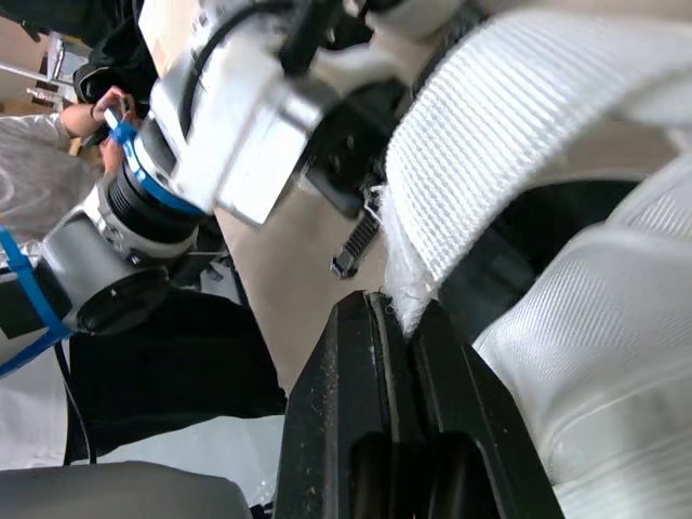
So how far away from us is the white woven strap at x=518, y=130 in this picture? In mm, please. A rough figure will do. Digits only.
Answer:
60
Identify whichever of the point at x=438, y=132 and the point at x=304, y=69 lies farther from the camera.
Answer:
point at x=304, y=69
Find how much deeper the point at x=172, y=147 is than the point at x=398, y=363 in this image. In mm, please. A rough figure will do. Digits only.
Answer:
136
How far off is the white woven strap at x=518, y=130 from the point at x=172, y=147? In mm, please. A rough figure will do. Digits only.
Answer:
181
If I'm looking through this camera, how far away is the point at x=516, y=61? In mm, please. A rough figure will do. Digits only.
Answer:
62
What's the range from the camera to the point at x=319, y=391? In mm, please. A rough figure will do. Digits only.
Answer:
62
